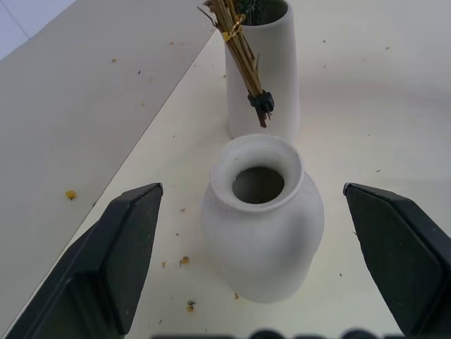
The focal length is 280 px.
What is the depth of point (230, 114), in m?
0.286
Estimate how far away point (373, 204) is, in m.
0.084
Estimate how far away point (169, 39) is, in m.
0.461
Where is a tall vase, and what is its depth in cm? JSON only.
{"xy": [262, 215], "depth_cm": 12.6}
